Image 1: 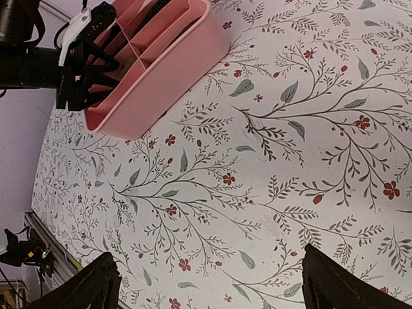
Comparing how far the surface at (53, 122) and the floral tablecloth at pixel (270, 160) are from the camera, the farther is the surface at (53, 122).
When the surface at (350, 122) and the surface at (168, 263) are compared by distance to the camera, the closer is the surface at (350, 122).
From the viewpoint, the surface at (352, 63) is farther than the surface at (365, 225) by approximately 36 millimetres.
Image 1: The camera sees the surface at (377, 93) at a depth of 183 millimetres.
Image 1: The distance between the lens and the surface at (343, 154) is 193 millimetres.
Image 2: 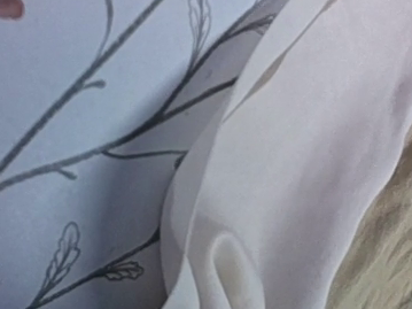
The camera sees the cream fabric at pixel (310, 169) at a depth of 115 millimetres.
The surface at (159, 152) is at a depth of 75 millimetres.
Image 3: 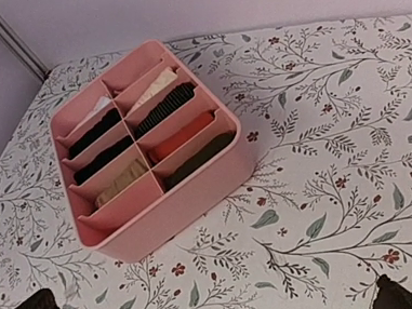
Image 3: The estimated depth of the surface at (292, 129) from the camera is 474 millimetres.
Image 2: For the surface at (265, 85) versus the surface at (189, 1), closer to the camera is the surface at (189, 1).
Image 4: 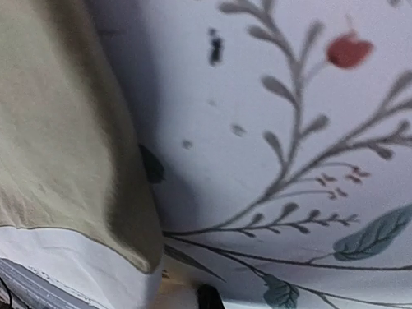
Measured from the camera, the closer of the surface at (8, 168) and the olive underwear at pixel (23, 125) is the olive underwear at pixel (23, 125).
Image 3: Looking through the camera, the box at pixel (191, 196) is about 414 millimetres away.
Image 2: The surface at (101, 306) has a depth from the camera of 74 millimetres.
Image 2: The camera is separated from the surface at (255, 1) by 83 millimetres.
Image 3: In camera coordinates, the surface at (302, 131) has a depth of 466 millimetres.
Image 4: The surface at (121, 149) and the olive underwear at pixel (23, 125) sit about 33 millimetres from each other.
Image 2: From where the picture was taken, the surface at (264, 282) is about 112 millimetres away.
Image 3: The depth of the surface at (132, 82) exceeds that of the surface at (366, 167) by 215 millimetres.
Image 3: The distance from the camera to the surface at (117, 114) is 540 millimetres.
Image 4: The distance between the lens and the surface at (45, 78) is 50 millimetres.
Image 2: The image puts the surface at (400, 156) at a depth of 157 millimetres.
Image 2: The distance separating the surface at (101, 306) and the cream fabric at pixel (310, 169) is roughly 72 millimetres.
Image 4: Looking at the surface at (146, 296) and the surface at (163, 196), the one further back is the surface at (146, 296).
